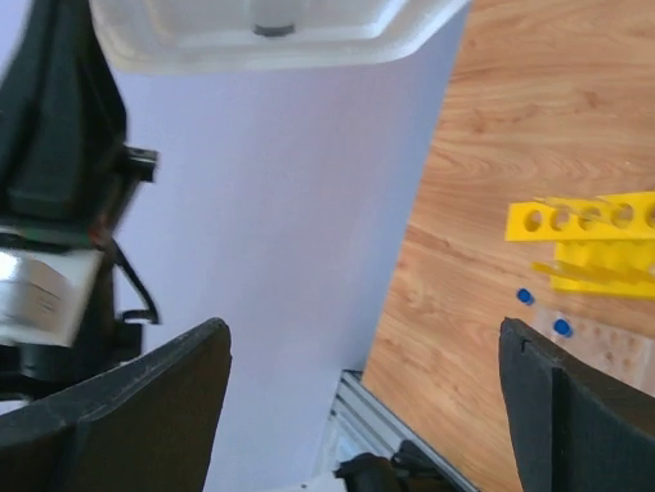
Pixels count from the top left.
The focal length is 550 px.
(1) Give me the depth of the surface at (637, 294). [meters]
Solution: 0.482 m
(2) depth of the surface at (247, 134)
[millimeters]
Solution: 791 mm
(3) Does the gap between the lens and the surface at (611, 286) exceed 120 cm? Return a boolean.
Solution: false
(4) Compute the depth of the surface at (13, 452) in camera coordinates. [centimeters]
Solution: 6.6 cm
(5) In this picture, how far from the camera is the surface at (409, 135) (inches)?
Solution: 34.9 in
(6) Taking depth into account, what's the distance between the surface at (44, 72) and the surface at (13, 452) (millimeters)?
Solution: 244 mm
